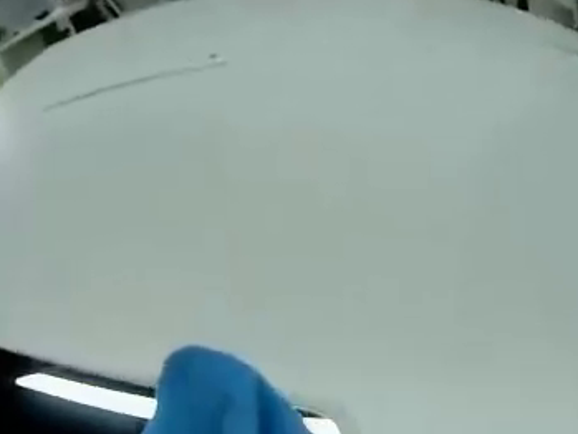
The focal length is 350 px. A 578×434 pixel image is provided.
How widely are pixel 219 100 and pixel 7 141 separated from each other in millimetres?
337

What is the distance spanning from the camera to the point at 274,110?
0.294 metres

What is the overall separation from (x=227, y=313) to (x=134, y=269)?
6.8 centimetres

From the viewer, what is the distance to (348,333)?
0.504 feet

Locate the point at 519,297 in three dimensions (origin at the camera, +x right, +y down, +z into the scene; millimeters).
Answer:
(129, 34, 159)

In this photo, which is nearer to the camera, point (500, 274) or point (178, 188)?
point (500, 274)

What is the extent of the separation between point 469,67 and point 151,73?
39.4 centimetres

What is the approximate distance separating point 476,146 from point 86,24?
4271 millimetres

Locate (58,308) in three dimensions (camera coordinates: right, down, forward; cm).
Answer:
(-13.9, 5.1, 17.4)

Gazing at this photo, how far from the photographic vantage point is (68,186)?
0.261m

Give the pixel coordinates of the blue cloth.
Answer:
(219,401)

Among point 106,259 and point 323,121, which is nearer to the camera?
point 106,259

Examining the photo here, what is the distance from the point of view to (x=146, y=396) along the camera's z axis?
133 mm

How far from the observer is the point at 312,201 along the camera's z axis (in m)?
0.214

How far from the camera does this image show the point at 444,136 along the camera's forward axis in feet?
0.836

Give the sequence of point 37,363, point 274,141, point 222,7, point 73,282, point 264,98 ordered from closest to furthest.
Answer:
point 37,363 → point 73,282 → point 274,141 → point 264,98 → point 222,7

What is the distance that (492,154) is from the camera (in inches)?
9.46

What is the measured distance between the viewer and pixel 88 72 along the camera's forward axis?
1.636 feet
